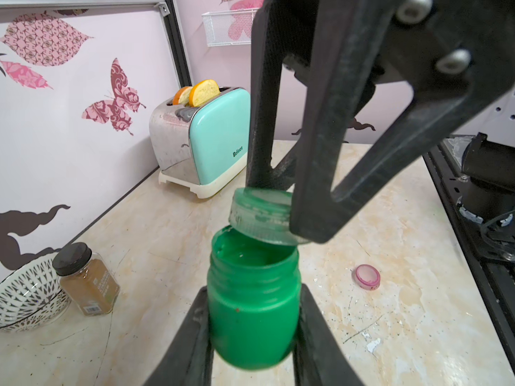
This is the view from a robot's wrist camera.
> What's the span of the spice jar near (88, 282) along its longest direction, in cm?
Roughly 11.3 cm at its longest.
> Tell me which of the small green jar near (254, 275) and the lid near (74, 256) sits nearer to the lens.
Looks like the small green jar.
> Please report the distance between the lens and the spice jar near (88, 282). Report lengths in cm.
Roughly 32.6 cm from the viewpoint.
